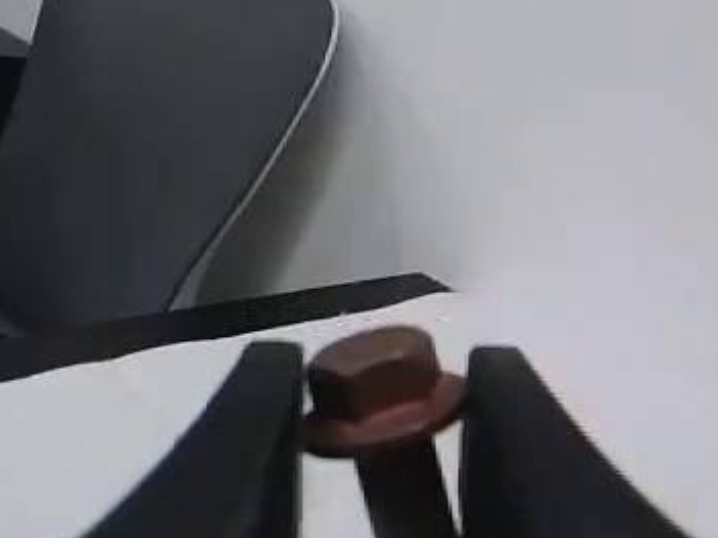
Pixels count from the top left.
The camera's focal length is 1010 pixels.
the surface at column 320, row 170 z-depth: 109 centimetres.
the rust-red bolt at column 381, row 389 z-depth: 11 centimetres.
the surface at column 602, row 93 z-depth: 87 centimetres.
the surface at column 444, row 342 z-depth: 87 centimetres.
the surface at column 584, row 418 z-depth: 80 centimetres.
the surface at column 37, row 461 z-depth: 58 centimetres.
